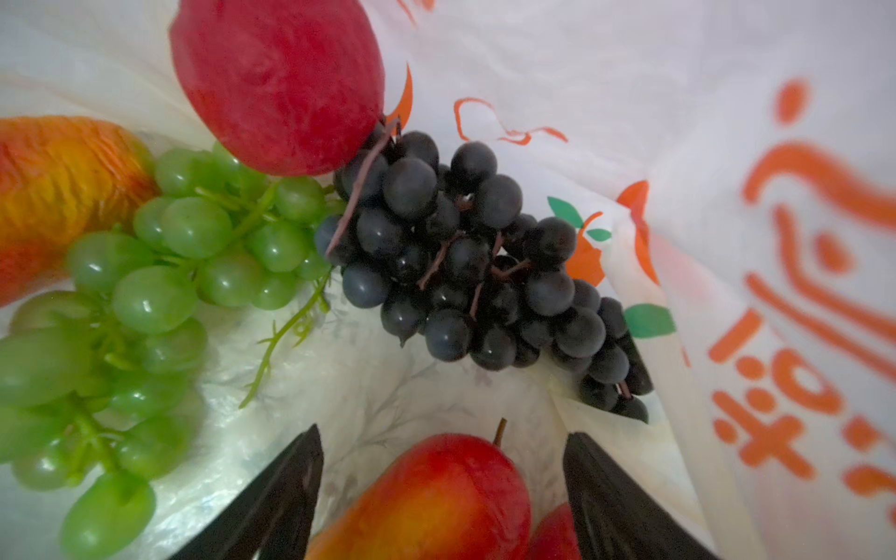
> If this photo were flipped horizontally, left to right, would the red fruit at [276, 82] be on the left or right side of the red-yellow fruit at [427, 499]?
Right
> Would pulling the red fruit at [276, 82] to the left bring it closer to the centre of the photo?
No
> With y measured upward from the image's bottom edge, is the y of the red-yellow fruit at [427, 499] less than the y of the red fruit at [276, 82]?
Yes
